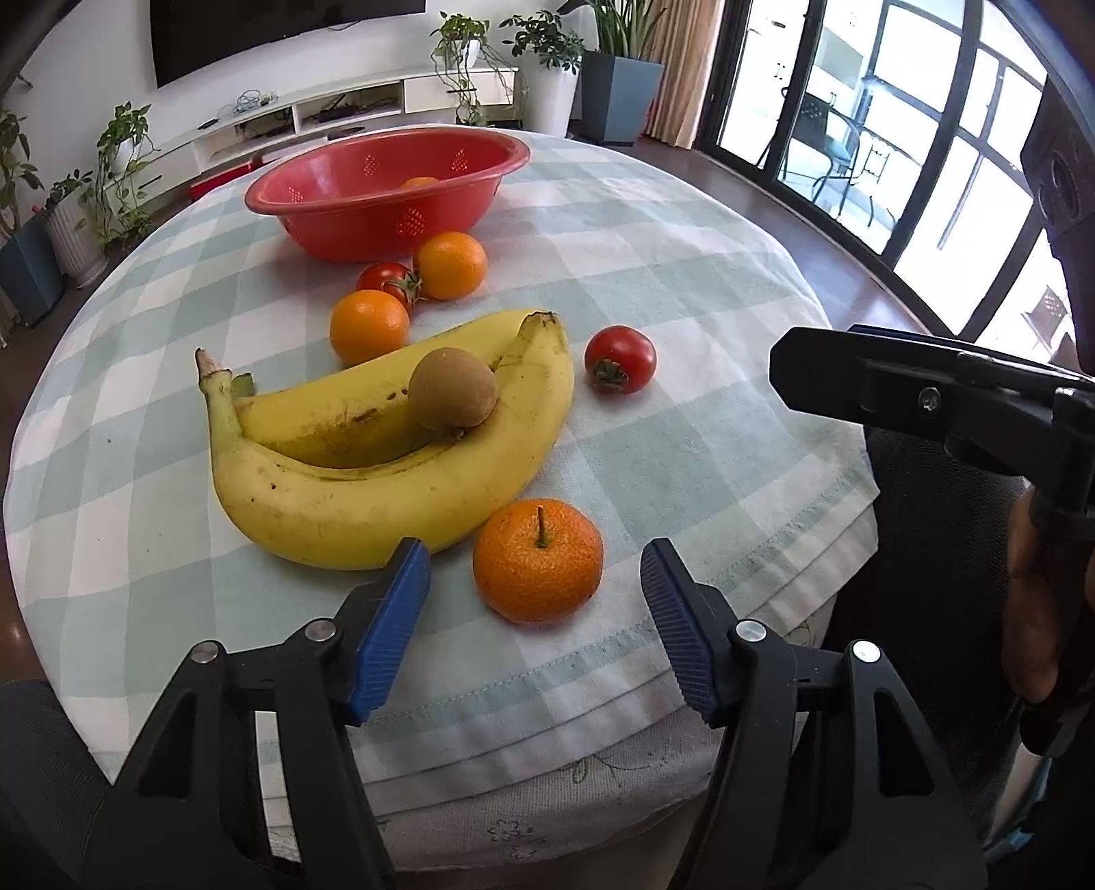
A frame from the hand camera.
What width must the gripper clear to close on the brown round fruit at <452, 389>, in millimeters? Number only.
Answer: 28
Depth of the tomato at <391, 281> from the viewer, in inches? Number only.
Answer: 7.6
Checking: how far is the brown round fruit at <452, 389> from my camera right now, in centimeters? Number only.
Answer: 12.7
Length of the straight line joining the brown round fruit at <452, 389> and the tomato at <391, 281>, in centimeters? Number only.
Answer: 10.3
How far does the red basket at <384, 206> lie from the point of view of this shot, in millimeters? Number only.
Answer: 188
